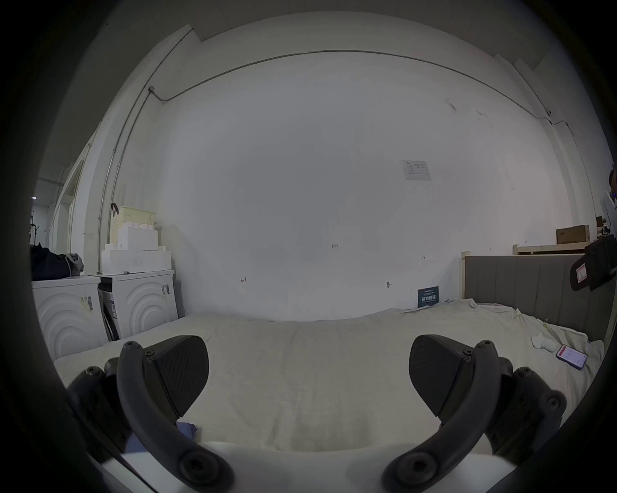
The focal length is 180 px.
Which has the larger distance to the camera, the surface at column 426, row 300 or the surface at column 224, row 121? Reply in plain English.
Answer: The surface at column 224, row 121 is further.
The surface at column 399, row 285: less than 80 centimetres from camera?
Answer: no
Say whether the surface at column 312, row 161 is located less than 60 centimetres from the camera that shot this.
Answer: no
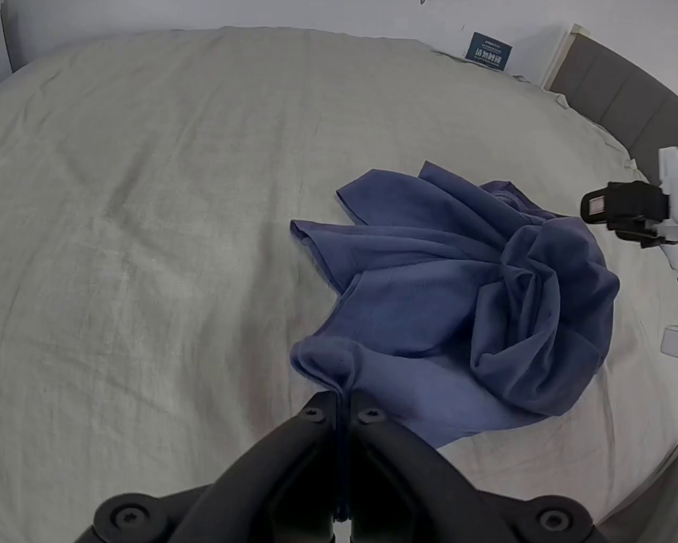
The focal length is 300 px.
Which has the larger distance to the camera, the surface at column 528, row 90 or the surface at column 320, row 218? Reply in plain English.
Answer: The surface at column 528, row 90 is further.
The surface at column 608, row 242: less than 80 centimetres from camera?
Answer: yes
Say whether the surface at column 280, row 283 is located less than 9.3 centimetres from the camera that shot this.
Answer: no
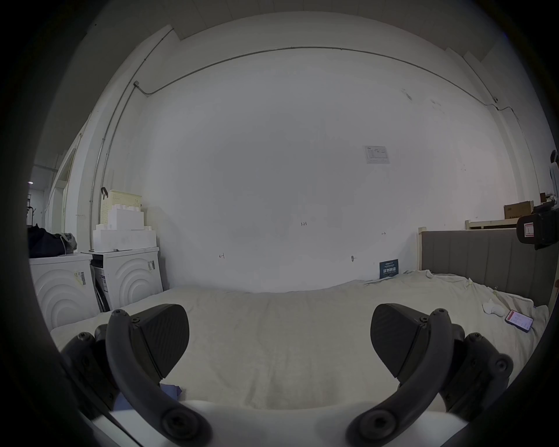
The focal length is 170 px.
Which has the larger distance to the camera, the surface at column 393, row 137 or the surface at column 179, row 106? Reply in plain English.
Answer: The surface at column 179, row 106 is further.
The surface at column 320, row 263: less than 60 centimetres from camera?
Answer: no
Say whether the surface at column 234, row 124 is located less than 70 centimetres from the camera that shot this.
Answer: no
